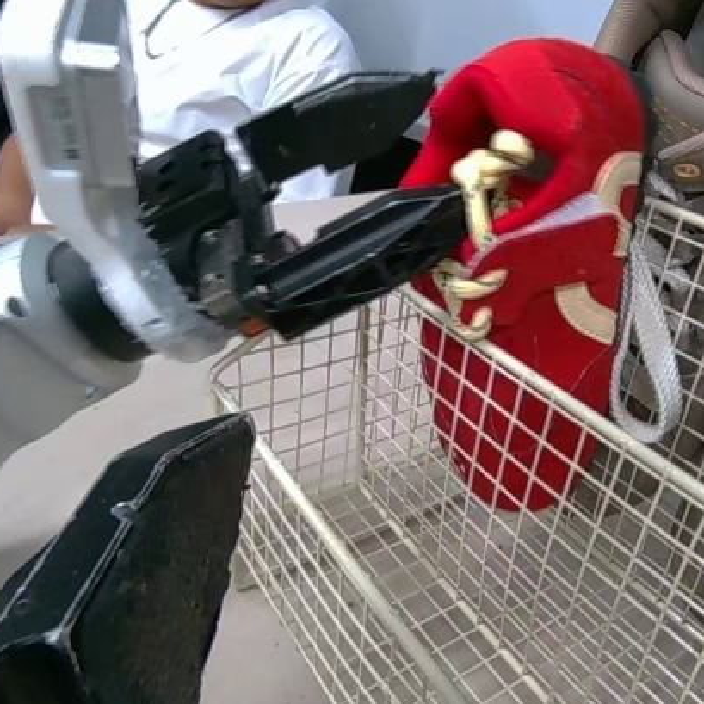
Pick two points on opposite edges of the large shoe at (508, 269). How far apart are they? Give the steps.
Physical size ~ 15.0 cm
Endpoints: (475, 493), (543, 41)
Size in pixels = sqrt((543 - 475)**2 + (493 - 41)**2) = 457 px
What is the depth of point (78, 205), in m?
0.17
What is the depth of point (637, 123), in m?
0.20
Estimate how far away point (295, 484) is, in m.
0.19
